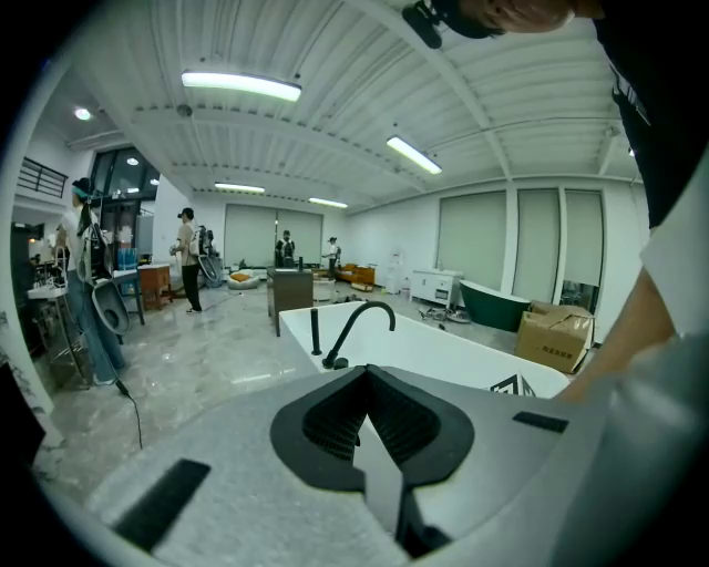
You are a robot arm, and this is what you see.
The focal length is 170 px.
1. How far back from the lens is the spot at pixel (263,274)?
5.08m.
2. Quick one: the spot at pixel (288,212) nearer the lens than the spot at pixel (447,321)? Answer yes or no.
No.
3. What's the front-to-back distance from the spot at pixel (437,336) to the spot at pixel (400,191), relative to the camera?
3.31m.
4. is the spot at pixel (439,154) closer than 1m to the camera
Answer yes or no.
No.
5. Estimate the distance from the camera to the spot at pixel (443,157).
2.39m.
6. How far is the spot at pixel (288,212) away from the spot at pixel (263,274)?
2.31m.
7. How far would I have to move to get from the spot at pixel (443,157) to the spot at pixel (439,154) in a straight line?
0.13m.
